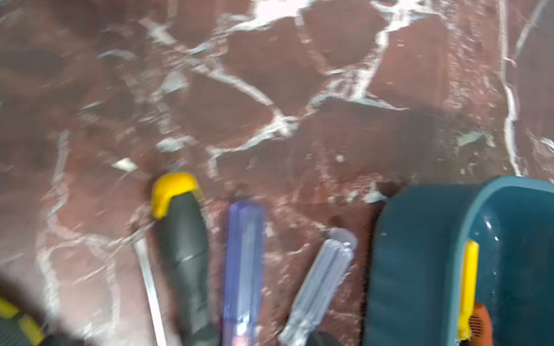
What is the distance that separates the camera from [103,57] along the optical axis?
170mm

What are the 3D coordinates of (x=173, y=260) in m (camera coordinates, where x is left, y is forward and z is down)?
(0.050, 0.177, 0.039)

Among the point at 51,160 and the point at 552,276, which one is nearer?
the point at 51,160

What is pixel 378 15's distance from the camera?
11.17 inches

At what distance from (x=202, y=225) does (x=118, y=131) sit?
61 millimetres

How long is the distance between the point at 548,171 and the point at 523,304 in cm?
13.7

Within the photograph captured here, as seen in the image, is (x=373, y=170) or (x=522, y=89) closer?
(x=373, y=170)

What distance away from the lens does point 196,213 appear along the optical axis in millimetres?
182

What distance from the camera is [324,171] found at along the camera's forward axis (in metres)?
0.261

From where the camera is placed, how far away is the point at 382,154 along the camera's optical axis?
292 mm

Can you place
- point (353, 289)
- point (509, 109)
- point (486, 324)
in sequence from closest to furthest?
point (353, 289) → point (486, 324) → point (509, 109)

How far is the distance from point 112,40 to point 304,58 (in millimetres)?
122

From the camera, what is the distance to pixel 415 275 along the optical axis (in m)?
0.249

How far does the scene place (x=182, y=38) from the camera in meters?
0.195

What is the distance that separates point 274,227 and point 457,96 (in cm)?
19.6

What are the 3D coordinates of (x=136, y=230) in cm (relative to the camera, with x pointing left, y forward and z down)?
(7.3, 18.7, 2.8)

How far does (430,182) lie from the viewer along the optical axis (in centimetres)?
32.5

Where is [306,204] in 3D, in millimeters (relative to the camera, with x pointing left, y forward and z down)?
(-15, 254, 18)

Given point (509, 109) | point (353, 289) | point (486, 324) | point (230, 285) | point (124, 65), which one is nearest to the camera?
point (124, 65)

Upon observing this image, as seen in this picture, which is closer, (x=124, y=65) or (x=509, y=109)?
(x=124, y=65)

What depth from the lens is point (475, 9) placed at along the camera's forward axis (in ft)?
1.149

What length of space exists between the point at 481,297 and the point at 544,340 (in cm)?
4.2

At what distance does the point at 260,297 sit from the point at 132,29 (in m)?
0.152
